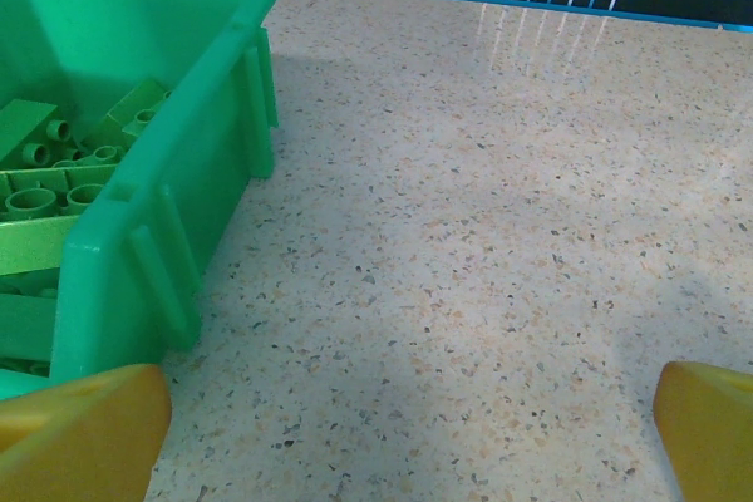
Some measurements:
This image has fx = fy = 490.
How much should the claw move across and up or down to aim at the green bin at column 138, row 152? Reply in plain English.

Needs 7 centimeters left and 3 centimeters up to point at the green bin at column 138, row 152.

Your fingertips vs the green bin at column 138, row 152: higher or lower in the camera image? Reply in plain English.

In the camera image, the fingertips appear lower than the green bin at column 138, row 152.

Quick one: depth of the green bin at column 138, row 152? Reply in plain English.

Maybe 13 centimeters.

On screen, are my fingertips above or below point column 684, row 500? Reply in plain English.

In the photo, the fingertips are above point column 684, row 500.

